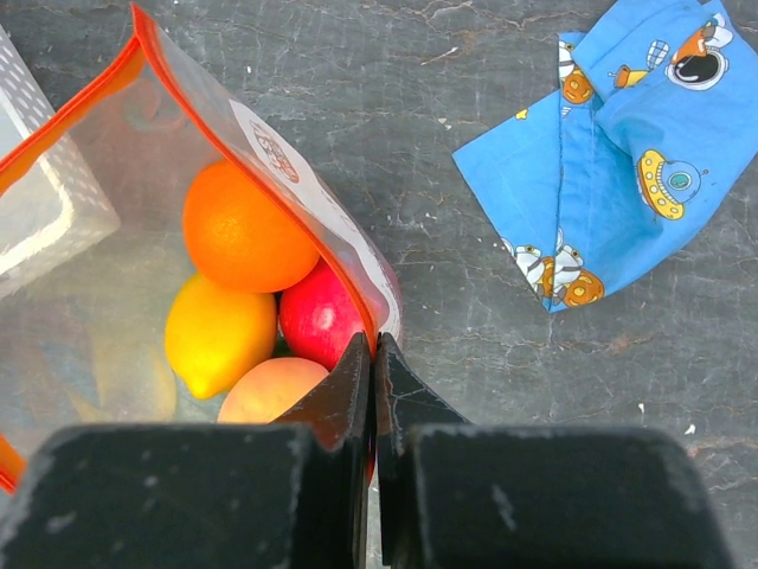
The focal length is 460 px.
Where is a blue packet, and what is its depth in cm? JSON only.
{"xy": [616, 142], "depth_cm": 37.2}
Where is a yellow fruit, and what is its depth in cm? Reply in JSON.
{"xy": [219, 333], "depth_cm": 26.4}
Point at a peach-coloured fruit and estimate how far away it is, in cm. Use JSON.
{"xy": [267, 392], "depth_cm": 24.9}
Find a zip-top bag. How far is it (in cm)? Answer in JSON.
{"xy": [83, 237], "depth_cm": 32.0}
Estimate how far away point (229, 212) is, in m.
0.226
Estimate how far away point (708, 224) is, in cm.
38.9
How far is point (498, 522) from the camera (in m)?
0.030
